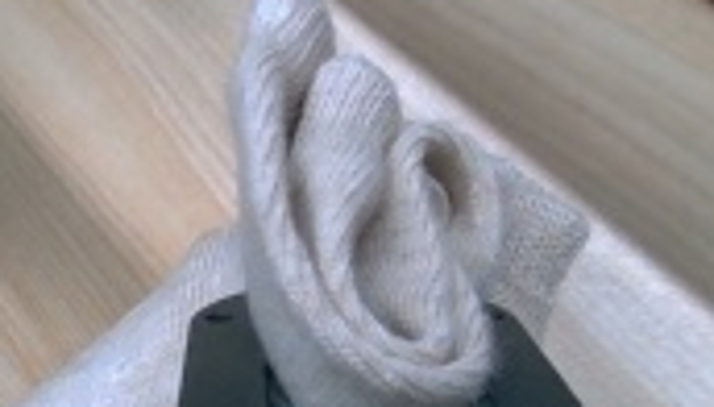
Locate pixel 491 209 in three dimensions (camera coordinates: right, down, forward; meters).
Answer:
(0.013, 0.001, 0.093)

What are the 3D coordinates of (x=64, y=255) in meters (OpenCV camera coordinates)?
(-0.055, 0.010, 0.166)

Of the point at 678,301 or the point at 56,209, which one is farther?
the point at 56,209

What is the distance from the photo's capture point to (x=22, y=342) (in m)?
0.159

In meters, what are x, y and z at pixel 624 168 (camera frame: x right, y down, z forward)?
(0.045, -0.006, 0.161)

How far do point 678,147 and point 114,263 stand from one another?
102mm

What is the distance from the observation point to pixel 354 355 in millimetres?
77

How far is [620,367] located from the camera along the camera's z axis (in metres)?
0.146

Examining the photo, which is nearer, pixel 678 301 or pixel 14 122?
pixel 678 301

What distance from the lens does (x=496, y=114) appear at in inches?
6.66

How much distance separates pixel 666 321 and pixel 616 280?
0.40 inches

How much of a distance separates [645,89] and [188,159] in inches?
3.29

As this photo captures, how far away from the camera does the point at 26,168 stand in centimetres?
17.6

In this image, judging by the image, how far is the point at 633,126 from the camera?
0.541 ft

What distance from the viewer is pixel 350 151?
0.276 ft

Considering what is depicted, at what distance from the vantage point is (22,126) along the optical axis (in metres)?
0.181

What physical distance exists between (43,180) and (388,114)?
0.108 m

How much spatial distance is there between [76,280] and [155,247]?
0.016 meters

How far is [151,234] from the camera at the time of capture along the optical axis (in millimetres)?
166
